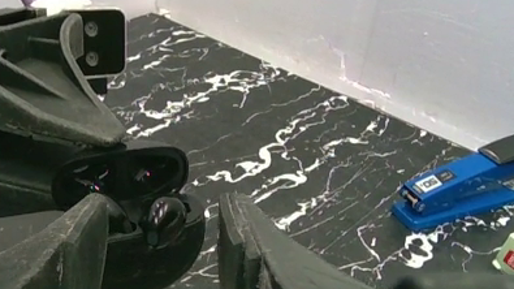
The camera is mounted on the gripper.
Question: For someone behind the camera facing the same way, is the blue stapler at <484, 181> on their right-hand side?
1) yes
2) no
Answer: 1) yes

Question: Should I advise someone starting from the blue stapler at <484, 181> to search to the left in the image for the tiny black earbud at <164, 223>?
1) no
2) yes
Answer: 2) yes

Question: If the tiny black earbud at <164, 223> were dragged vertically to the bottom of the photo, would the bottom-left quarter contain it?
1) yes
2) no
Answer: 1) yes

